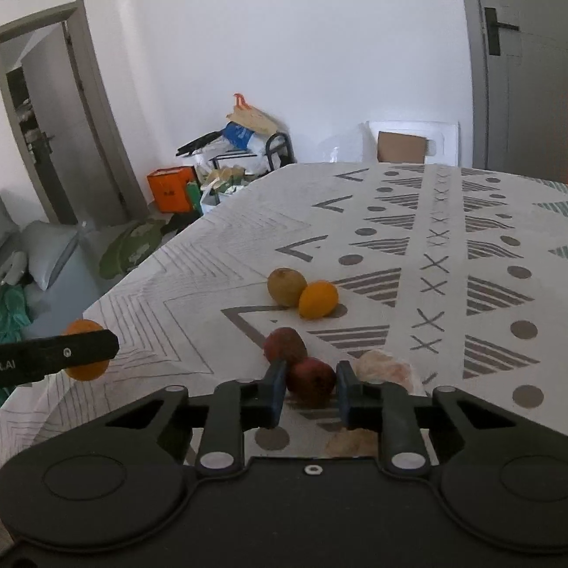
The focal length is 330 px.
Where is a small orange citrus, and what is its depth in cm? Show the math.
Location: (318, 299)
Opposite edges: (298, 302), (338, 298)
Span in pixels = √((338 − 298)² + (302 − 298)²) = 40 px
Physical span ≈ 2.6 cm
Depth = focal length × physical span ÷ span in pixels = 330 × 2.6 ÷ 40 = 21.4 cm
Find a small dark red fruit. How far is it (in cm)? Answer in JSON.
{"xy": [311, 380], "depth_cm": 12.8}
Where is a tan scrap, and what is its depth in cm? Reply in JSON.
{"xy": [350, 441], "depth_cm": 13.5}
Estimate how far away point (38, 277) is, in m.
1.09
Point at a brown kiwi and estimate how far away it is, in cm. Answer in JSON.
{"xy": [285, 286], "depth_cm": 21.9}
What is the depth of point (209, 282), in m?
0.27
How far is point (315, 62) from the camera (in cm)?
138.5
